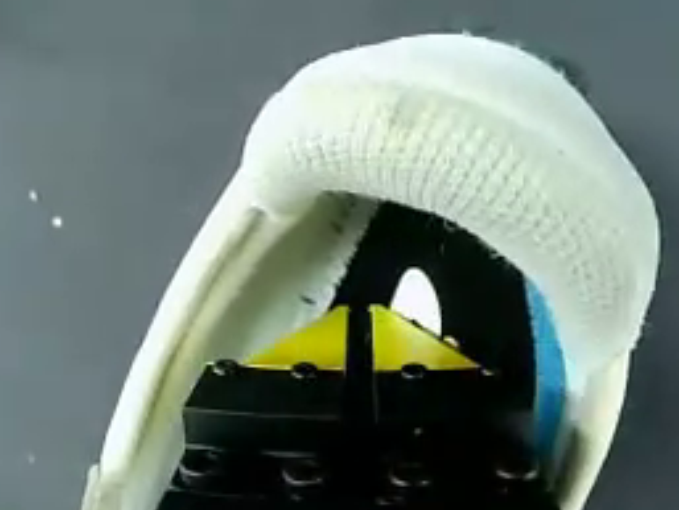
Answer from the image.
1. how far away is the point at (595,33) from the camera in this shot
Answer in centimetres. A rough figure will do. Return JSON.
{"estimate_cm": 15}
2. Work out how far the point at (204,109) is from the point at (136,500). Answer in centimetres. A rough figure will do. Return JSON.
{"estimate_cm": 12}
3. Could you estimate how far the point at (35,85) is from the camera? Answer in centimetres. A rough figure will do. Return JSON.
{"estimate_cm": 18}
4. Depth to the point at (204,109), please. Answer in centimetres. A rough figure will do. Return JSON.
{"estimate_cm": 17}
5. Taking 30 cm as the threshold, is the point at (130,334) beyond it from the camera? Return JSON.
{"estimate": false}
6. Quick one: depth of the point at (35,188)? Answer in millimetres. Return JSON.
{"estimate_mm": 182}
